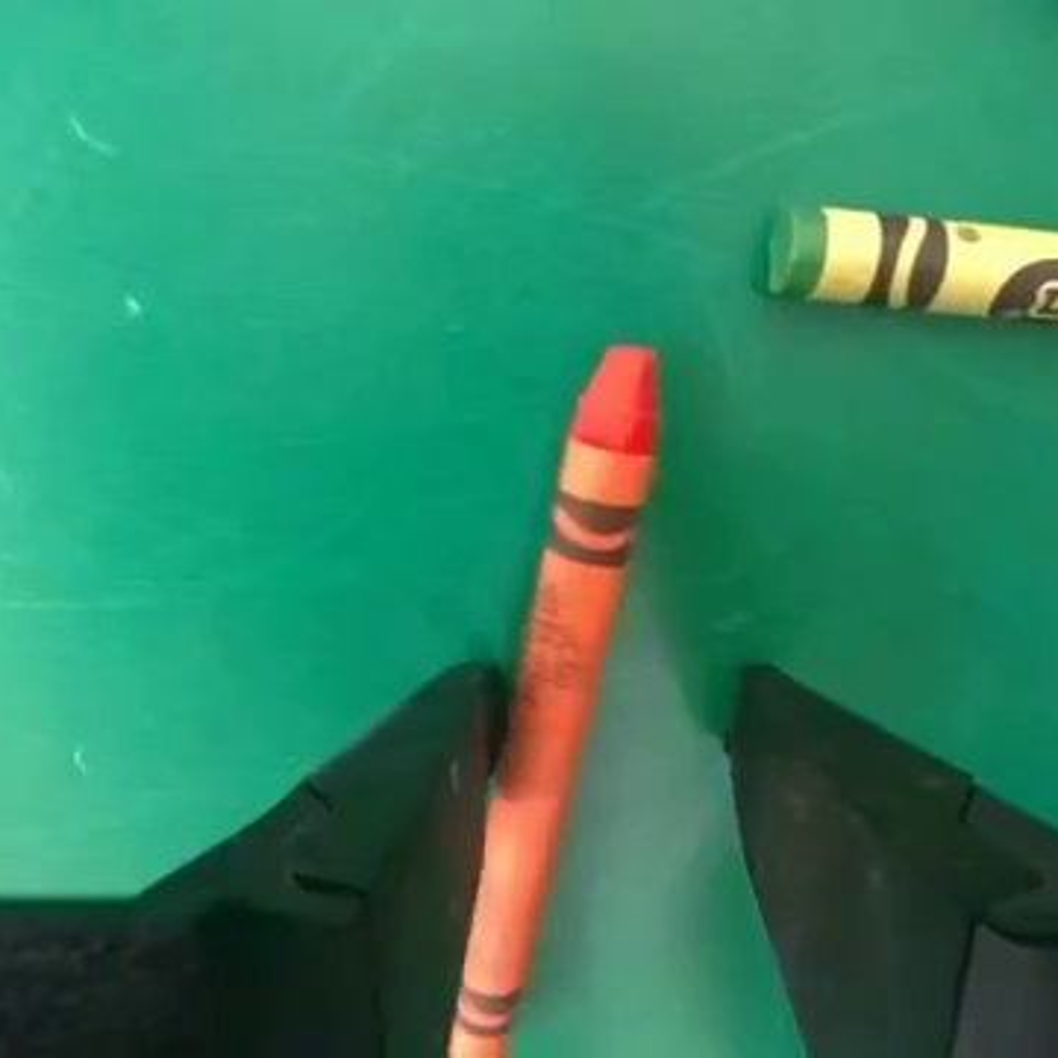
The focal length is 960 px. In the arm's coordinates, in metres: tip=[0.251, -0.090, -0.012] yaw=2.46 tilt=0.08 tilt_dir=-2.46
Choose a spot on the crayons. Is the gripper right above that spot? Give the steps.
Crayons: at (556, 615)
Where the gripper would land: (607, 704)
Offset right in the picture ≈ -0.006 m
Offset up in the picture ≈ 0.014 m
Picture right, in the arm's axes = (cos(yaw), sin(yaw)) = (cos(2.46), sin(2.46)) = (-0.777, 0.630)
Picture up, in the arm's axes = (-sin(yaw), cos(yaw)) = (-0.630, -0.777)
Move = offset right * picture right + offset up * picture up = -0.006 * (-0.777, 0.630) + 0.014 * (-0.630, -0.777) = (-0.004, -0.015) m
Target = tip + move = (0.251, -0.090) + (-0.004, -0.015) = (0.247, -0.105) m
Length of the move = sqrt((-0.004)^2 + (-0.015)^2) = 0.016 m
Lined up (within 0.02 m)? 0.016 < 0.02, so yes
